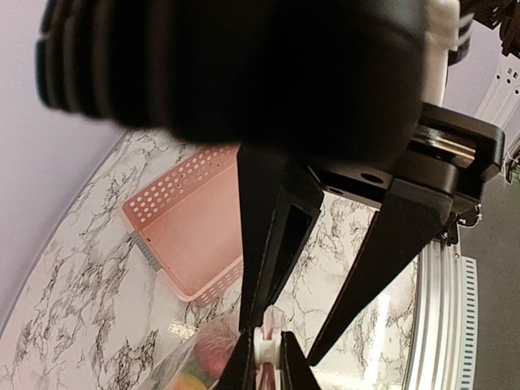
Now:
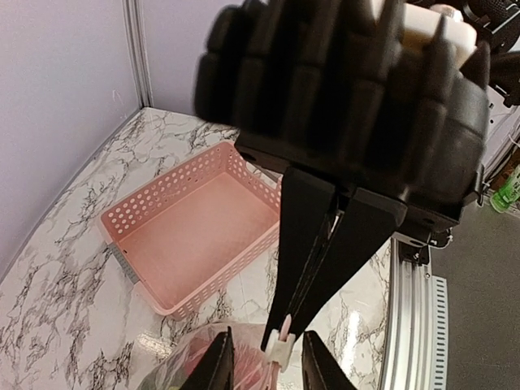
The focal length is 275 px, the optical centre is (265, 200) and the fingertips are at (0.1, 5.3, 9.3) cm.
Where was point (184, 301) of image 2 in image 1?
[206, 287]
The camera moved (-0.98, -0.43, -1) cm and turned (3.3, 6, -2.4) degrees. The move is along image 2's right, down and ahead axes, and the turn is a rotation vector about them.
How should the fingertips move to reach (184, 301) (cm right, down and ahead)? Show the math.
In image 1: (206, 287)
Lens distortion: too large to triangulate
Estimated depth ≈ 32.3 cm
Right of the camera ≈ -10.3 cm
Down from the camera ≈ 12.9 cm
From the fingertips = (right, down, depth) − fingertips = (-10.3, 12.9, 32.3) − (0.1, 5.3, 9.3) = (-10.4, 7.6, 23.0) cm
If I closed now, would that point be between the fingertips? no
